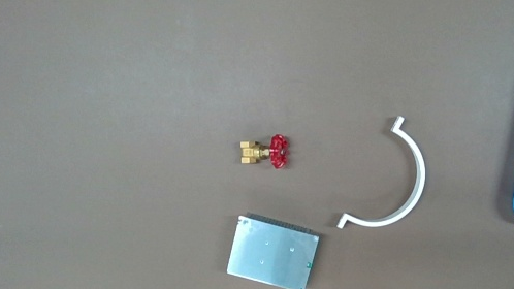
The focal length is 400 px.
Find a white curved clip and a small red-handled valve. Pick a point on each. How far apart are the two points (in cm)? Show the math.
White curved clip: at (376, 223), depth ~ 63.9 cm
Small red-handled valve: at (255, 152), depth ~ 62.3 cm
Offset across the image ~ 22.1 cm
Depth offset = 63.9 - 62.3 = 1.6 cm
Distance = sqrt(offset across the image**2 + depth offset**2) = sqrt(22.1**2 + 1.6**2) = 22.2 cm
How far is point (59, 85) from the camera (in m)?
0.64
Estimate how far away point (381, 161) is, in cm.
64.3
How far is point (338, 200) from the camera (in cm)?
65.6
